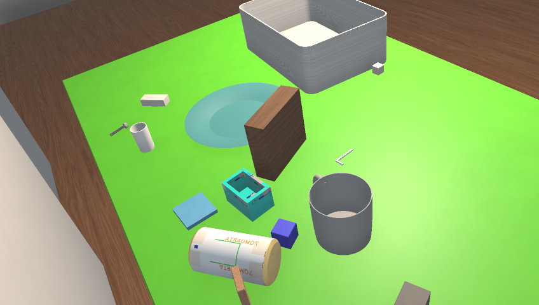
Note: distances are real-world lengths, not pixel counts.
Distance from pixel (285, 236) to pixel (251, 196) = 13 cm
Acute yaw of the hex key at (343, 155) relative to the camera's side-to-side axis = 39°
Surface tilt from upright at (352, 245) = 2°
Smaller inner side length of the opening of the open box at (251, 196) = 4 cm
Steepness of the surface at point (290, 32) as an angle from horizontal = 1°
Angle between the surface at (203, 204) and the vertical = 90°
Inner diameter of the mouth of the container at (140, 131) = 3 cm
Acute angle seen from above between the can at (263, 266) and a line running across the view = 19°
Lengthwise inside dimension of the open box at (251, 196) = 6 cm
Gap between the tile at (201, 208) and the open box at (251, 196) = 3 cm
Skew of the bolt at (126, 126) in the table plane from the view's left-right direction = 49°
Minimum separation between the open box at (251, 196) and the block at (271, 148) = 3 cm
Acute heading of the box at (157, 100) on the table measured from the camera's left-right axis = 15°
